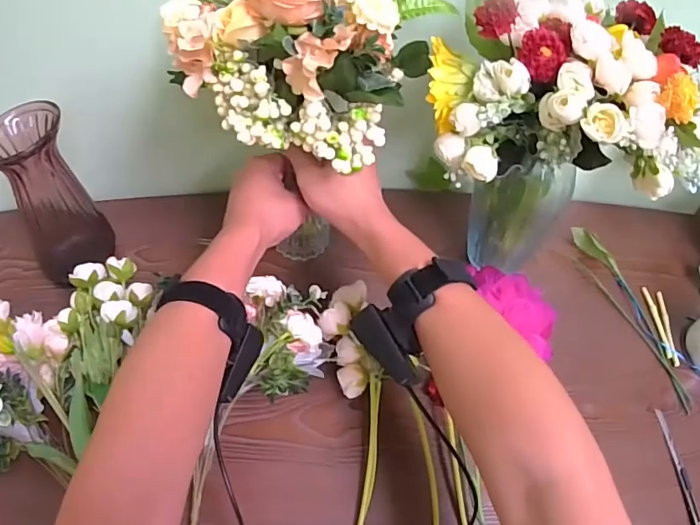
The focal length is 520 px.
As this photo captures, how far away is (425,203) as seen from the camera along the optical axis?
0.710 meters

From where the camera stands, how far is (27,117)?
0.446 meters

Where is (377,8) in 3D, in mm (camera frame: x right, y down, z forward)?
(24, -186, 343)

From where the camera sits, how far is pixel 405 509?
430 mm

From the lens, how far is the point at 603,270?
0.628 metres

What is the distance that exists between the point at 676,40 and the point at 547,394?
305 mm

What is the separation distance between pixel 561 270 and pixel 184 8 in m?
0.520

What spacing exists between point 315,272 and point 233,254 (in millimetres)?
190

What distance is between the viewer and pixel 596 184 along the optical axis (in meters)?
0.698

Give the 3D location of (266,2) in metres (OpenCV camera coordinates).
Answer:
(-0.056, -0.194, 0.343)

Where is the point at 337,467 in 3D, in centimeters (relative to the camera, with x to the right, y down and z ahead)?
(-0.9, 19.0, 45.1)

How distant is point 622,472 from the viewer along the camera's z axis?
18.60 inches

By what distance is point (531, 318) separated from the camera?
0.493m

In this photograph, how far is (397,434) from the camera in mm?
473

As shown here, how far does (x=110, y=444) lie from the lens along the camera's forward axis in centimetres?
25.6

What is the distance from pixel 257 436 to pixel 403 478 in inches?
5.76
